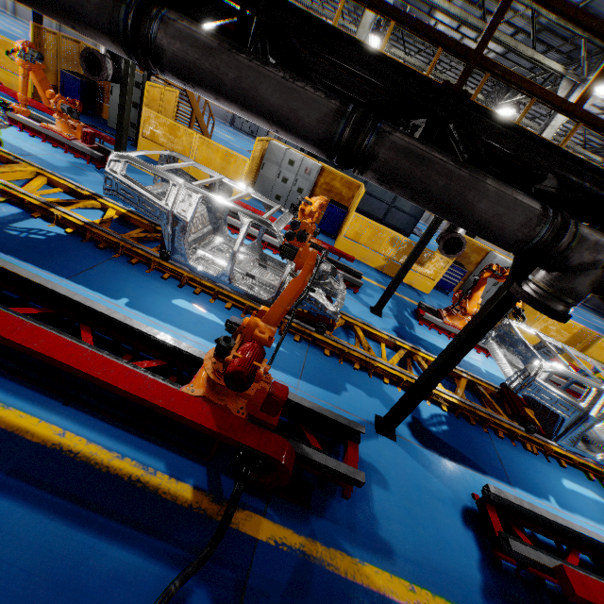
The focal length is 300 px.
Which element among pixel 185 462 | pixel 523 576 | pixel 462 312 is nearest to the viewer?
pixel 185 462

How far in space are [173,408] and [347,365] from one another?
3578 mm

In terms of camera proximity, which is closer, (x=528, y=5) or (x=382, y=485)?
(x=382, y=485)

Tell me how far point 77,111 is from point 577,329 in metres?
17.7

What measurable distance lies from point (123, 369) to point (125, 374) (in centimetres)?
7

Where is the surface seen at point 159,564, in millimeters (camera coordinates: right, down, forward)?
(-1222, 2245, 2580)

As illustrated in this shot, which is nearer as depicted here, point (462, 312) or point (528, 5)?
point (462, 312)

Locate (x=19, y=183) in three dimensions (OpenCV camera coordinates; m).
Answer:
(-5.87, -2.46, 6.27)

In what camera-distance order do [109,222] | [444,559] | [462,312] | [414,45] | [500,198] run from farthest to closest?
[414,45]
[462,312]
[109,222]
[444,559]
[500,198]

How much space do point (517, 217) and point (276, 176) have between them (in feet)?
34.1

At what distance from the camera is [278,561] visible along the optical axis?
9.66 feet

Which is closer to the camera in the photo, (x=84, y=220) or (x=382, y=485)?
(x=382, y=485)

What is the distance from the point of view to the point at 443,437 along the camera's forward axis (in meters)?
5.37

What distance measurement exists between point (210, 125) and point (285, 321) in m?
22.7

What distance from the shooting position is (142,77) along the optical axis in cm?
1098

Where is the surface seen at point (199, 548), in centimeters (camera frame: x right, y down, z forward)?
(-94, 227, 277)

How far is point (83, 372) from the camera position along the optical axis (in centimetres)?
302

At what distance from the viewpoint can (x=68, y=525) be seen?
255cm

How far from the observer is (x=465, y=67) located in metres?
2.67

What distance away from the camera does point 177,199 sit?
495 centimetres

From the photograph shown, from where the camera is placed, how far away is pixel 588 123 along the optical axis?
8.85ft

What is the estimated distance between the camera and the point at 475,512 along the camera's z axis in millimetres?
4352

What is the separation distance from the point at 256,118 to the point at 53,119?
1163cm
